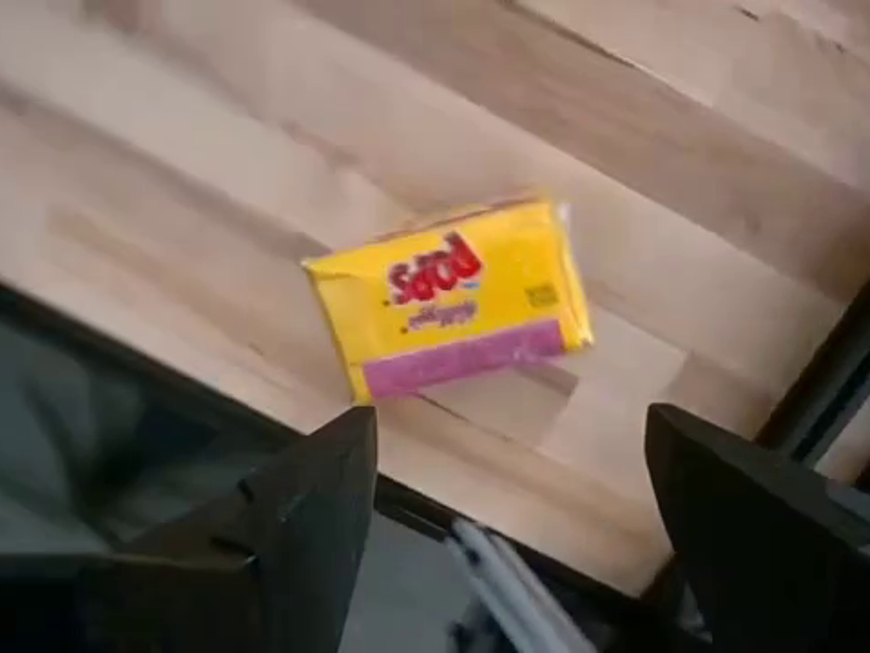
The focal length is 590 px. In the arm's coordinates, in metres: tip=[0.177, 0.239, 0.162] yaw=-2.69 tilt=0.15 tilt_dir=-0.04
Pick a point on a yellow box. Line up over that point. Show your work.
Yellow box: pixel (454, 300)
Spot straight below the gripper: (530, 341)
Offset right in the image ≈ -0.020 m
Offset up in the image ≈ 0.011 m
Image right, in the arm's axes = (cos(yaw), sin(yaw)) = (cos(-2.69), sin(-2.69)) = (-0.900, -0.436)
Image up, in the arm's axes = (-sin(yaw), cos(yaw)) = (0.436, -0.900)
Move = offset right · image right + offset up · image up = -0.020 · (-0.900, -0.436) + 0.011 · (0.436, -0.900) = (0.023, -0.001) m
New position = tip + move = (0.177, 0.239) + (0.023, -0.001) = (0.200, 0.238) m
Distance to move = √(0.023² + (-0.001)²) = 0.023 m
Lined up before the move (within 0.02 m)? 0.023 ≥ 0.02, so no
